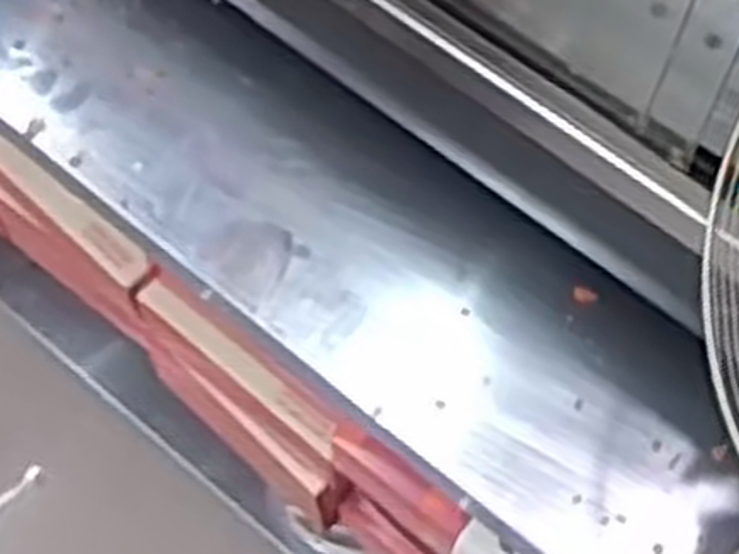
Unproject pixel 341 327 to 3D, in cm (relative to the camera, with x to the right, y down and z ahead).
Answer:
(-1.4, 2.6, 70.8)

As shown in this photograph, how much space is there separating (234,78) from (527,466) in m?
0.28

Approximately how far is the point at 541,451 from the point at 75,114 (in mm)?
324

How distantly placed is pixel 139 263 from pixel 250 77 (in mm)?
196

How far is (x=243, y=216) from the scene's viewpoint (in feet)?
2.41

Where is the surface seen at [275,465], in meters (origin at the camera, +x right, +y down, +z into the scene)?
(-0.062, 0.125, 0.926)

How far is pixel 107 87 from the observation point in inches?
30.77

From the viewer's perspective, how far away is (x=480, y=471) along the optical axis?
67.1 centimetres

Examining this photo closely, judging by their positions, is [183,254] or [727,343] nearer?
[727,343]

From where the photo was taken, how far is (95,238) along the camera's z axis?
0.92 metres

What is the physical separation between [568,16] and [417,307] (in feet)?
0.57

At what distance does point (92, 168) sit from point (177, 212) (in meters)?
0.06

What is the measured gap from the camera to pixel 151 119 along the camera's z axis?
76.7 centimetres

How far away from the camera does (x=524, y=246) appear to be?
0.71 metres

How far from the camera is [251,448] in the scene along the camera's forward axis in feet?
3.06

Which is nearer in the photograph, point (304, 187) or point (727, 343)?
point (727, 343)

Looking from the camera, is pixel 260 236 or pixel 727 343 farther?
pixel 260 236

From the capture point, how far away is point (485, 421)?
2.219 feet

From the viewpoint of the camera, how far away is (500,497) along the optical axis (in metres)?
0.67

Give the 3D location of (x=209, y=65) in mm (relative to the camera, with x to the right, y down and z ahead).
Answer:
(-91, -122, 775)

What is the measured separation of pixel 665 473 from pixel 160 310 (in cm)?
39.0
